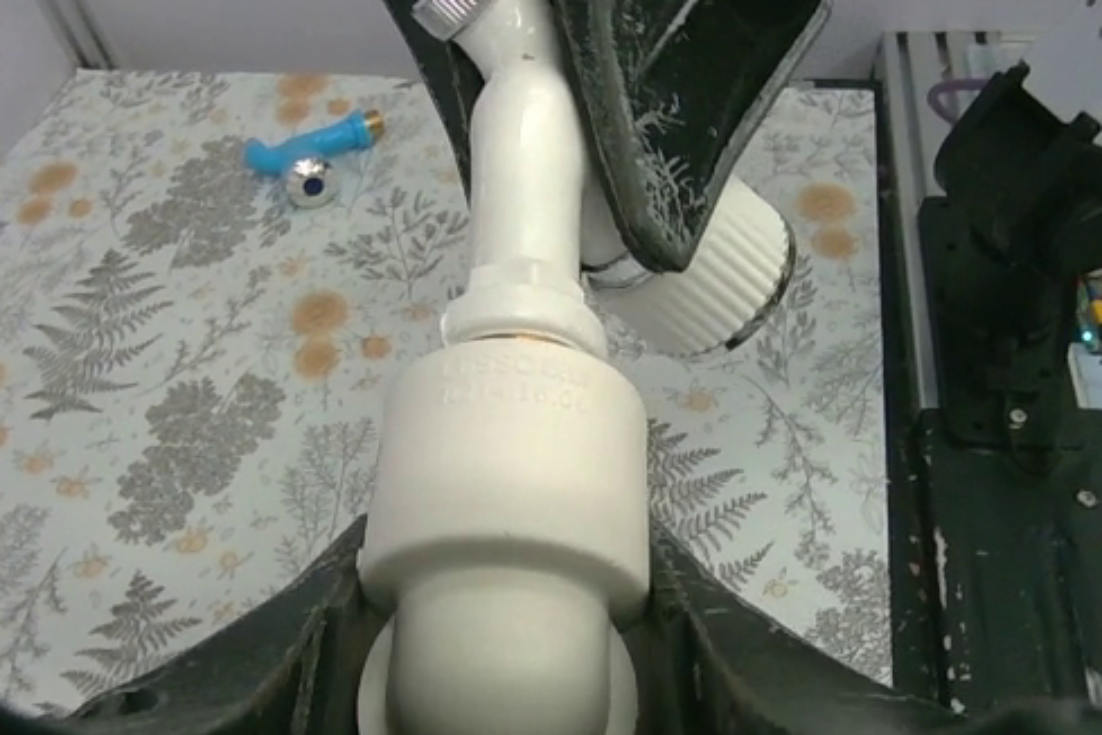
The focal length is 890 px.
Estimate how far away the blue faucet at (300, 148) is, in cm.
68.7
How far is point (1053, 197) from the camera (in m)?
0.412
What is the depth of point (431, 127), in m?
0.706
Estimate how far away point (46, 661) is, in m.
0.466
